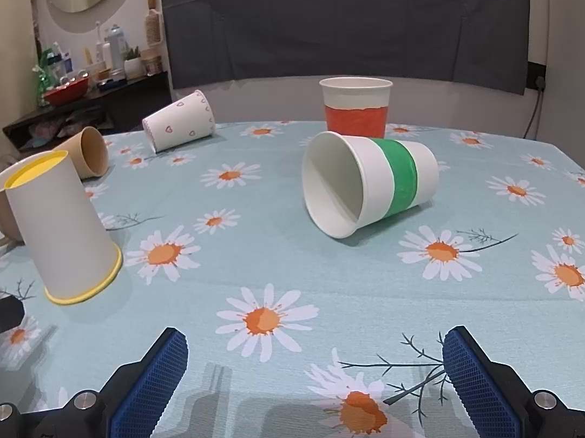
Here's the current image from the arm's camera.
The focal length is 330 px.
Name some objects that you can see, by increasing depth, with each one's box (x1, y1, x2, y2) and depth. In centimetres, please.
1. white yellow rimmed cup: [5, 150, 122, 304]; 18.1 cm
2. white green striped cup: [302, 131, 439, 238]; 27.2 cm
3. white orange striped cup: [320, 77, 393, 138]; 28.5 cm
4. beige mug: [55, 127, 109, 180]; 36.4 cm
5. white heart patterned cup: [142, 90, 215, 152]; 41.1 cm
6. red bowl: [44, 77, 88, 107]; 77.8 cm

